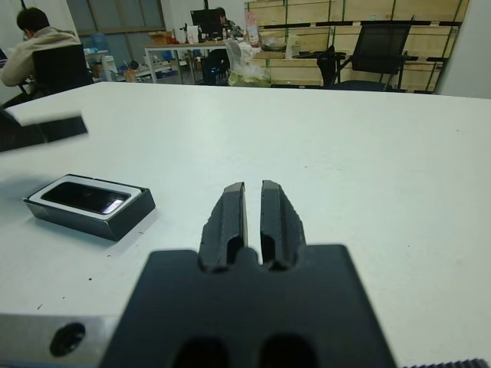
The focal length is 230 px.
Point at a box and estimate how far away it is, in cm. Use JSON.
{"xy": [115, 223], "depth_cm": 18.1}
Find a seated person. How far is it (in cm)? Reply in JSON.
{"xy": [39, 39], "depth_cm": 160.4}
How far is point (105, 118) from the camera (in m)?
0.471
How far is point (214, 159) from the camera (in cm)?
29.7
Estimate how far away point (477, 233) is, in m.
0.175
